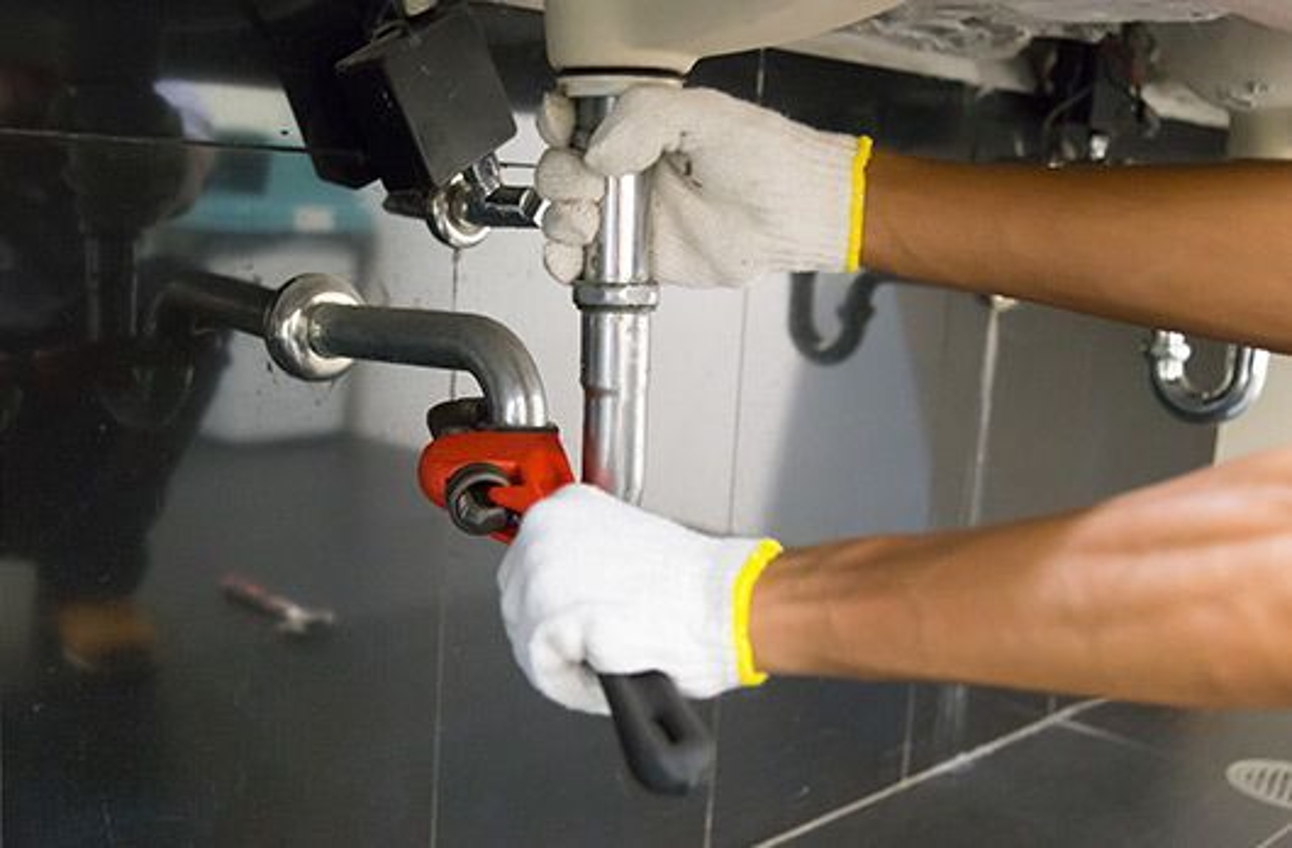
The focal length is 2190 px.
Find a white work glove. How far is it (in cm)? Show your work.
Pixel: (708, 186)
Edge pixels: (539, 166), (861, 203)
Apparent span = sqrt((861 - 539)^2 + (203 - 166)^2) = 324 px
Real span: about 17.0 cm
Distance = focal length * real span / apparent span = 2190 * 17.0 / 324 = 114.9 cm
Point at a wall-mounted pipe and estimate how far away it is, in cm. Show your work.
Pixel: (359, 332)
Edge pixels: (164, 288), (539, 381)
Apparent span = sqrt((539 - 164)^2 + (381 - 288)^2) = 386 px
Real span: about 21.1 cm
Distance = focal length * real span / apparent span = 2190 * 21.1 / 386 = 119.7 cm
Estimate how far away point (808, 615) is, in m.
0.92
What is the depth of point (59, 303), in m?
1.18
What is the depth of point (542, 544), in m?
0.94
